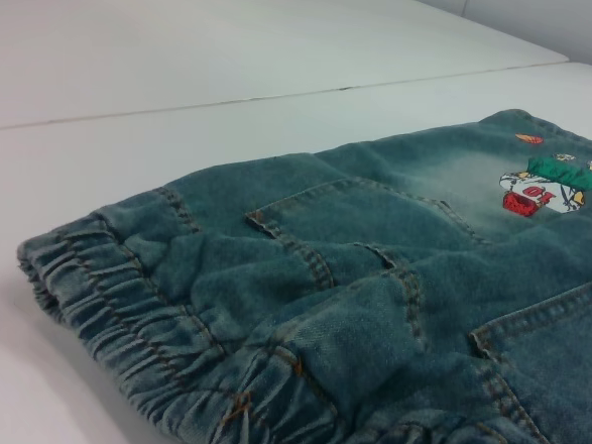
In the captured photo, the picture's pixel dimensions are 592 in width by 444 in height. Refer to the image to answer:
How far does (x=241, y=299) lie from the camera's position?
0.286m

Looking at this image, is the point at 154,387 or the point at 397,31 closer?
the point at 154,387

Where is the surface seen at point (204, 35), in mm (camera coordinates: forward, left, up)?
(701, 104, 211)

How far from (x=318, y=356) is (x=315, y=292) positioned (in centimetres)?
5.2

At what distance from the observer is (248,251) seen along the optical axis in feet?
1.029

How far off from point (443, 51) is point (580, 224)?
0.498 meters

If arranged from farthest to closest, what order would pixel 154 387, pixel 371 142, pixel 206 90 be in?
pixel 206 90
pixel 371 142
pixel 154 387

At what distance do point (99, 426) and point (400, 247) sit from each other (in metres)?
0.179

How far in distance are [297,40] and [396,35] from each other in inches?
7.33

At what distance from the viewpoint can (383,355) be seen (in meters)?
0.258

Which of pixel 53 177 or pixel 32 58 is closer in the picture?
pixel 53 177

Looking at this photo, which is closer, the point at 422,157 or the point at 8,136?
the point at 8,136

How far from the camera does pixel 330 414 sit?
236 millimetres

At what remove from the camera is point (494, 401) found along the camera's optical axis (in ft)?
0.829

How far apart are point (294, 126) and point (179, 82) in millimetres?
122

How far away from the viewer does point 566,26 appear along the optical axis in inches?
37.64

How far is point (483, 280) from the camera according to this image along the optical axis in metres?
0.322

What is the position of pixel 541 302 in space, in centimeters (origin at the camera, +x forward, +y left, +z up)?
(32.3, -12.8, -4.2)

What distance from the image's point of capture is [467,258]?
332 millimetres

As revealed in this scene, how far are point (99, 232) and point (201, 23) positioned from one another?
505 mm

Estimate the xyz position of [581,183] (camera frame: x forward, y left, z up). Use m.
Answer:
(0.493, -0.227, 0.031)

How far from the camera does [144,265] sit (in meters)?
0.295

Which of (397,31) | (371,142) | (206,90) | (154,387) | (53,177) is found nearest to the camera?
(154,387)
